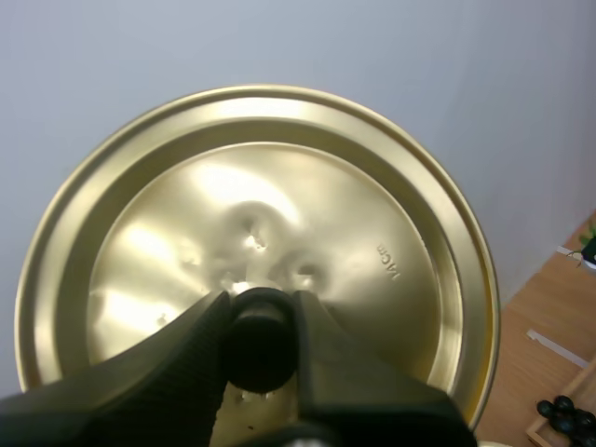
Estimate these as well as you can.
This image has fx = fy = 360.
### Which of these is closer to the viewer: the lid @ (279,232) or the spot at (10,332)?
The lid @ (279,232).

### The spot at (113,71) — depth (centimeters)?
Roughly 26.6 centimeters.

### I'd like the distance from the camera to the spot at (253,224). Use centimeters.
Roughly 14.6 centimeters.

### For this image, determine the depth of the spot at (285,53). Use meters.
Roughly 0.322 meters.

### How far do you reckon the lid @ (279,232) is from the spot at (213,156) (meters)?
Roughly 0.043 meters.

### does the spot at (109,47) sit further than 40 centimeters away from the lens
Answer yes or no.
No.

